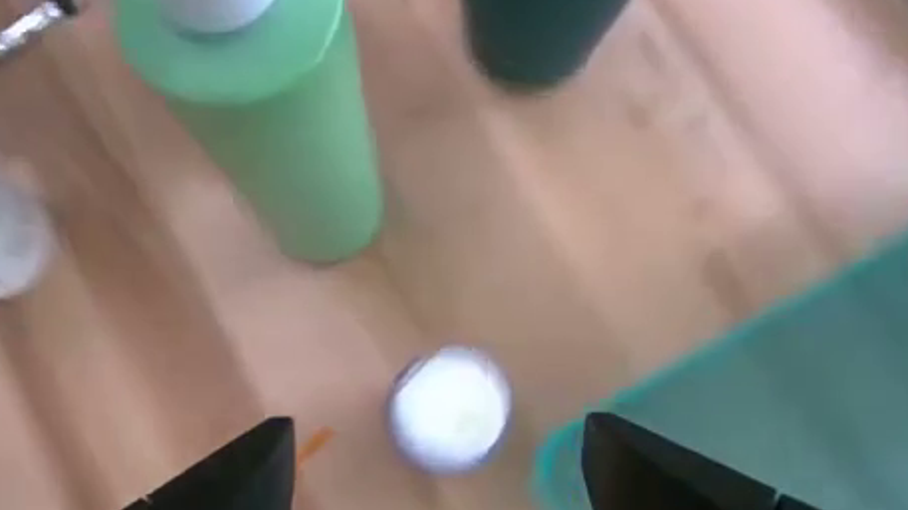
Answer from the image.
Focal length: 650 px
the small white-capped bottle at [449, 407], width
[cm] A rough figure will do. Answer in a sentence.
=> Side to side, the width of the small white-capped bottle at [449, 407] is about 3 centimetres.
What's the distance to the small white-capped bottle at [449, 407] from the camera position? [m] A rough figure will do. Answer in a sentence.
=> The small white-capped bottle at [449, 407] has a depth from the camera of 0.15 metres.
